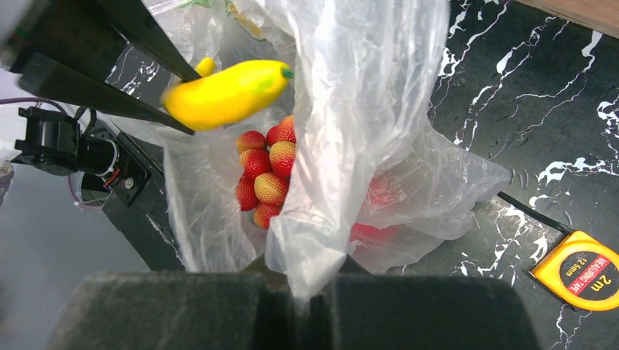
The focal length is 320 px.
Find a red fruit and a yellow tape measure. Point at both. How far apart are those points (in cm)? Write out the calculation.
Red fruit: at (282, 149), depth ≈ 32.1 cm
Yellow tape measure: at (577, 271), depth ≈ 26.7 cm
Gap in the image plane ≈ 27.7 cm
Depth gap = 32.1 − 26.7 = 5.4 cm
Total distance = √(gap in the image plane² + depth gap²) = √(27.7² + 5.4²) = 28.2 cm
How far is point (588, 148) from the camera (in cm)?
29.4
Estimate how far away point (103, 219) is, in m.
0.549
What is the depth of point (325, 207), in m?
0.088
